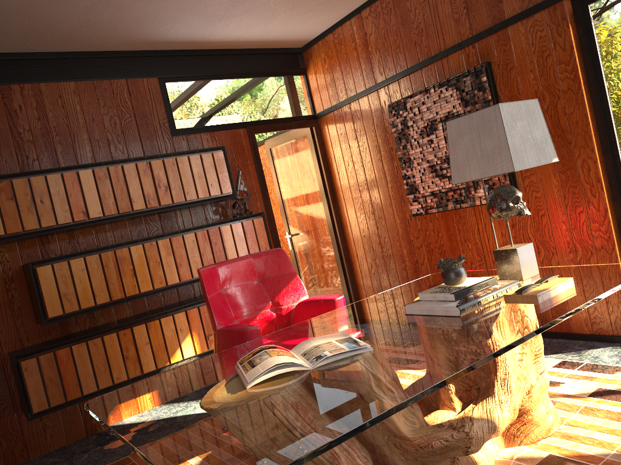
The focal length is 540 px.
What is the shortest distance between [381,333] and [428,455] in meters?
0.43

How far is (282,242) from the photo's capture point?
19.1 ft

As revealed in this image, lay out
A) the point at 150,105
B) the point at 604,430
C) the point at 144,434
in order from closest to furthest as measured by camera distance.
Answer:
the point at 144,434 → the point at 604,430 → the point at 150,105

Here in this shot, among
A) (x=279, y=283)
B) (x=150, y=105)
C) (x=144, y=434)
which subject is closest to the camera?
(x=144, y=434)

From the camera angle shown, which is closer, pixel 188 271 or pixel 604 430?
pixel 604 430

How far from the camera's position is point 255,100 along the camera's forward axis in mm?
4556

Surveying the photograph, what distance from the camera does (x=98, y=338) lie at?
337 centimetres

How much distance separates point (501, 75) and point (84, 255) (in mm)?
2829

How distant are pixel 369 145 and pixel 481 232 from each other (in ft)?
4.05

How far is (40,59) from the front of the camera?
3.63 m

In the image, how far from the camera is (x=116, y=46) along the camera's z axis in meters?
3.83

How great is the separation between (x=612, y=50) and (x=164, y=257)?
2.94 m

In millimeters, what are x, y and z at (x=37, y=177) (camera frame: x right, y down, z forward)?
(-1654, -333, 3264)

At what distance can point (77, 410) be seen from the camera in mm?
3551

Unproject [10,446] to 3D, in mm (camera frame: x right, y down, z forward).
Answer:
(-1855, 1323, 3320)

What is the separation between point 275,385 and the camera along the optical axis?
1.61 metres

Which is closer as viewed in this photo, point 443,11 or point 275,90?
point 443,11

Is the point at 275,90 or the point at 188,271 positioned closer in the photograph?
the point at 188,271

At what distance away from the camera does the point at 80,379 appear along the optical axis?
3286mm

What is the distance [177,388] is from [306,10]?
3.08 meters

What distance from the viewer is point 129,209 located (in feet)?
11.6

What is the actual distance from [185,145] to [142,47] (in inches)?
30.0

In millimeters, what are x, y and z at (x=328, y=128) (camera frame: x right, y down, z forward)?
(164, -928, 4771)
